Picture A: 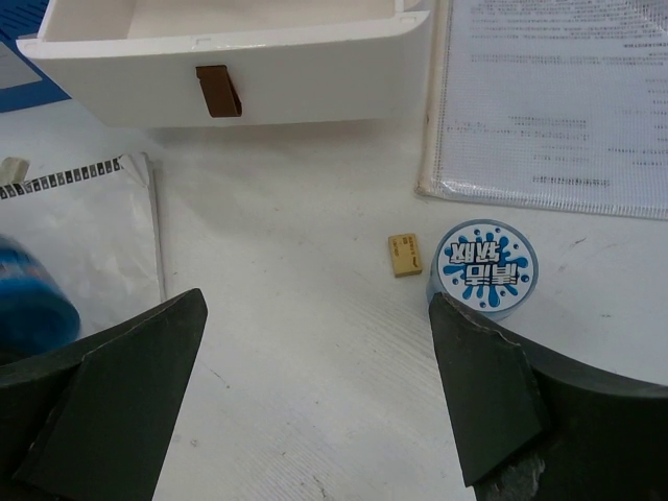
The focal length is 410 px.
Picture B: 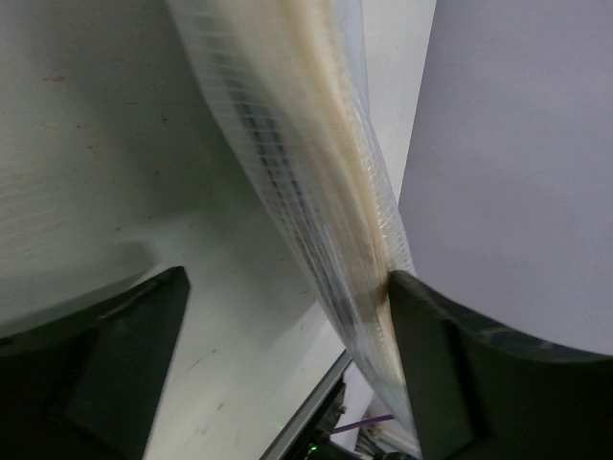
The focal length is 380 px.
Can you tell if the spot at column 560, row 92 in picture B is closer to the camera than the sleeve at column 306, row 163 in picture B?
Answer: No.
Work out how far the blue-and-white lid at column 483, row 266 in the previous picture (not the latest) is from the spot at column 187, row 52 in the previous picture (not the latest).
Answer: approx 22.4cm
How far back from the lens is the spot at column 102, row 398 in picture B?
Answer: 8.8cm or so.
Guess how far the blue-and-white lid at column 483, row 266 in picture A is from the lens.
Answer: 25.7cm or so.
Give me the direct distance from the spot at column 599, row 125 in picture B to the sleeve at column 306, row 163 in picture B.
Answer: About 44.6cm apart.
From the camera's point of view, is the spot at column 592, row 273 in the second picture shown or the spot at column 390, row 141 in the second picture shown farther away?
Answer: Looks like the spot at column 592, row 273 in the second picture shown.
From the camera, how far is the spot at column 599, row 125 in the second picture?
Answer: Looks like 40.9cm.
